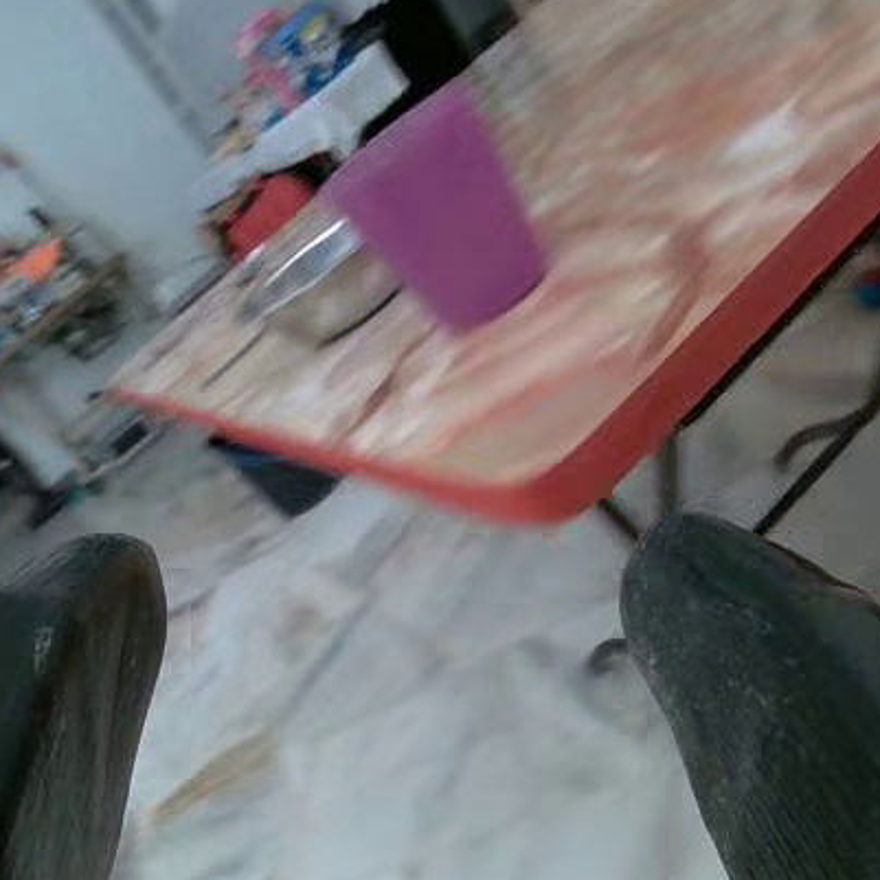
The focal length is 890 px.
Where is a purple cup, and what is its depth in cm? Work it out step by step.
Position in the image: (459, 205)
Opposite edges: (394, 266), (509, 167)
Size in the image = √((509 − 394)² + (266 − 167)²) = 152 px
Actual size ≈ 6.2 cm
Depth = focal length × actual size / size in the image = 890 × 6.2 / 152 = 36.3 cm
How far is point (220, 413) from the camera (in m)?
0.52
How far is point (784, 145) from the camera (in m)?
0.33
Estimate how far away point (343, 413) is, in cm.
38.9
